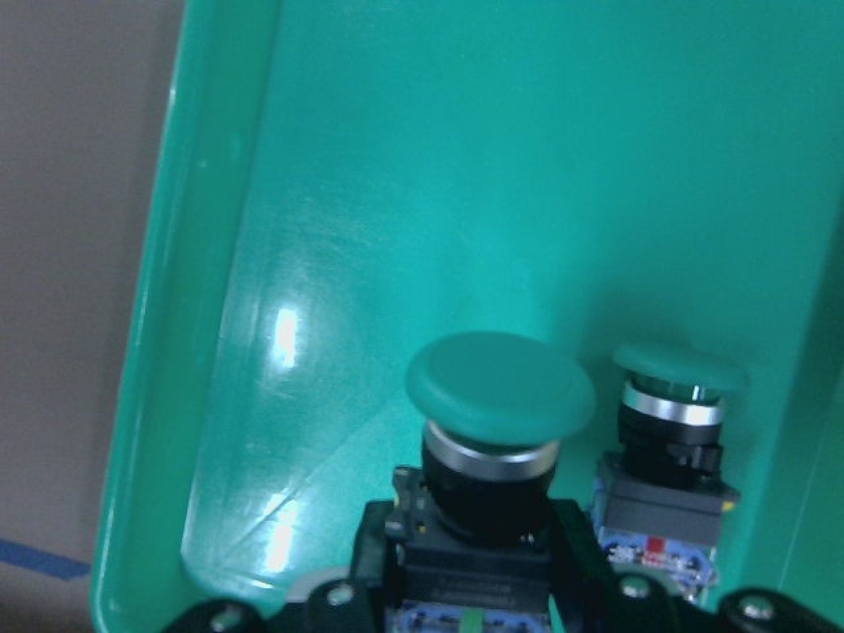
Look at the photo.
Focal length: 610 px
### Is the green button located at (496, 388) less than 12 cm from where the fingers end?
Yes.

